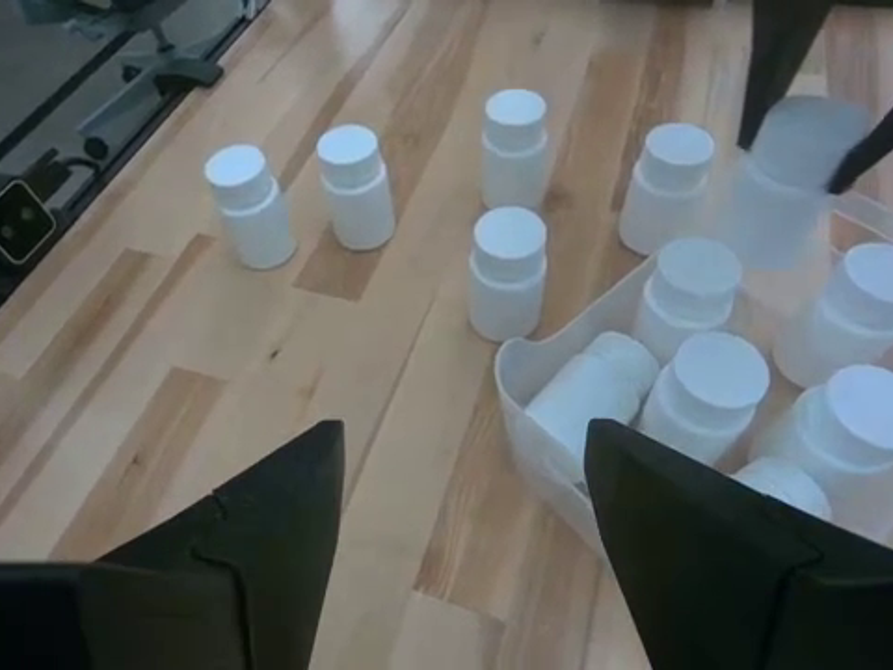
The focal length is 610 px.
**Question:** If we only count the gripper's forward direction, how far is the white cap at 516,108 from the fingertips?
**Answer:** 28.1 cm.

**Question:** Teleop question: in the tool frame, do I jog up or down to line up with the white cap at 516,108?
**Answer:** Up.

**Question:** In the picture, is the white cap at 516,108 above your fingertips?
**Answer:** Yes.

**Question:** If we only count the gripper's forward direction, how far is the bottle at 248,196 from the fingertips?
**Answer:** 25.7 cm.

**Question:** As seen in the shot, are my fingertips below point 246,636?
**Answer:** No.

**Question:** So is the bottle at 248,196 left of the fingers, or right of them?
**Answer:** Left.

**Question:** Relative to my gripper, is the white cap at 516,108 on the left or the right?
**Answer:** Right.

